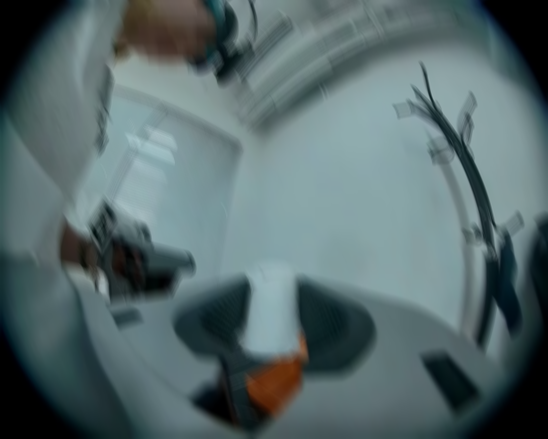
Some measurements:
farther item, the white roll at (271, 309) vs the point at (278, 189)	the point at (278, 189)
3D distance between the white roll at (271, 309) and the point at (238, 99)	263 cm
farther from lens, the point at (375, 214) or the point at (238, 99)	the point at (238, 99)
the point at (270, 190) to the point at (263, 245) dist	57 cm
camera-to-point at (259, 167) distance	171 cm
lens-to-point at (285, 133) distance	145 cm
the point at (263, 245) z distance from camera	119 cm
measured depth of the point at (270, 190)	135 cm
